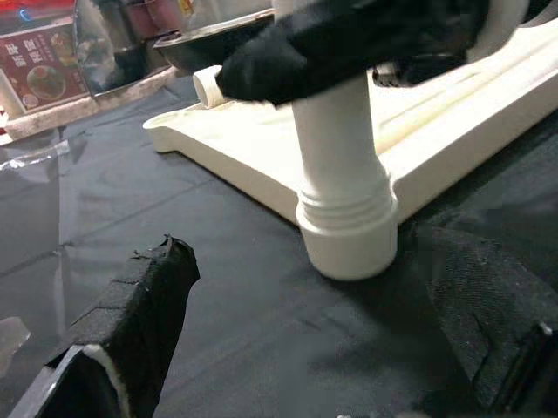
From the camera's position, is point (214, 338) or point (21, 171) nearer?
point (214, 338)

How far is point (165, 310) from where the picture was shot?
0.081m

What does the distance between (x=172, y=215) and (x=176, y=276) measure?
8.68 inches

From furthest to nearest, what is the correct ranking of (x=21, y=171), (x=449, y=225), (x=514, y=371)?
(x=21, y=171) > (x=449, y=225) > (x=514, y=371)

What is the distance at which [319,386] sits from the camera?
5.80 inches

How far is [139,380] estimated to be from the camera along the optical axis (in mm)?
69

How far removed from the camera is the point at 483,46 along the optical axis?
13.4cm

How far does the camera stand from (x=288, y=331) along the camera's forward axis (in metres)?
0.174

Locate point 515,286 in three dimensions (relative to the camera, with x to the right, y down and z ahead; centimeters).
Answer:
(4.2, 1.4, 6.7)

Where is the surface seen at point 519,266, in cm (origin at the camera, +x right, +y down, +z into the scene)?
(4.6, 1.1, 7.1)

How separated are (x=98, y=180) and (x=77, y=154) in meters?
0.144

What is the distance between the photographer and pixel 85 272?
25.7cm

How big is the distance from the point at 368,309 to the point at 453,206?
90 millimetres

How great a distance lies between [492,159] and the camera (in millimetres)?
254

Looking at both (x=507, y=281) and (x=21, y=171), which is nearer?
(x=507, y=281)

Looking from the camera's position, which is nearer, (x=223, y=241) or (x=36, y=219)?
(x=223, y=241)

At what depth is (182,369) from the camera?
16.8cm

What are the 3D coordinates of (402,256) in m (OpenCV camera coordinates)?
(0.064, 0.026, 0.198)

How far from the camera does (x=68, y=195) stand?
15.26 inches

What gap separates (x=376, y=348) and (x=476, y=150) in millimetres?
145

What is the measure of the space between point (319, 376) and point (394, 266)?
0.073m

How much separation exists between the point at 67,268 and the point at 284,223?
165 mm

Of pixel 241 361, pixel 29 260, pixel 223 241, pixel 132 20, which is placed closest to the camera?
pixel 241 361
